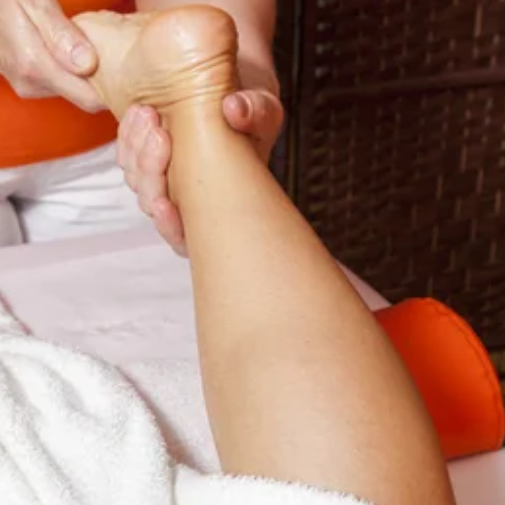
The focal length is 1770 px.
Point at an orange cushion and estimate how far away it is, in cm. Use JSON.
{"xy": [449, 374], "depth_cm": 147.0}
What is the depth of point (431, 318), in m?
1.51
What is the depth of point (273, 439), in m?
1.25
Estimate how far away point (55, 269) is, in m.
1.69
